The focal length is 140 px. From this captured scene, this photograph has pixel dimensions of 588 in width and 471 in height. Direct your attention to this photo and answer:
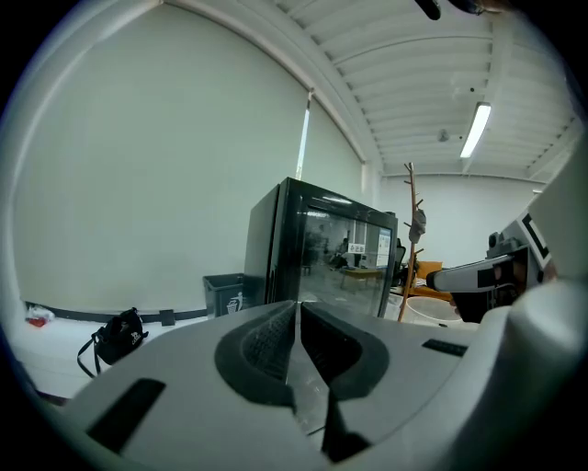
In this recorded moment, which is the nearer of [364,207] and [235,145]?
[364,207]

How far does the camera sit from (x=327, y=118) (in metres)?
1.41

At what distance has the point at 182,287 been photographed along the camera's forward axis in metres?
0.58

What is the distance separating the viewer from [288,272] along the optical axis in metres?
0.22

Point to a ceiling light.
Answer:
[477, 129]

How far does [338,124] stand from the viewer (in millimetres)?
1565

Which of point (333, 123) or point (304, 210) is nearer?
point (304, 210)

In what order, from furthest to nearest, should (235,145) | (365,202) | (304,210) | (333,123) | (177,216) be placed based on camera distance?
1. (365,202)
2. (333,123)
3. (235,145)
4. (177,216)
5. (304,210)

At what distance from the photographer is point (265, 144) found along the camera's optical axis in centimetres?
87.2

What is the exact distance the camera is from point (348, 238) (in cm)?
28.0

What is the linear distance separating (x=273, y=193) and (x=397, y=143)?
3.05 meters

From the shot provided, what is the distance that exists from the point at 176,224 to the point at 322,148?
1.50 m

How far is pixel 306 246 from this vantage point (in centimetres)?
23.3

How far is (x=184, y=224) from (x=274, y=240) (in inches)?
24.66

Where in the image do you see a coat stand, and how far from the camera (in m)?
(412, 199), 0.936 m

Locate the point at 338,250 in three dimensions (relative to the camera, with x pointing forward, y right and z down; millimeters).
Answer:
(268, 84, 35)

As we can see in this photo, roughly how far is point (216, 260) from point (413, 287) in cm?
288.8

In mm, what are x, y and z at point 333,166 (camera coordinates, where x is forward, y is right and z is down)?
(1557, 446, -799)

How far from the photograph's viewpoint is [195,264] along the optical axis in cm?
63.2
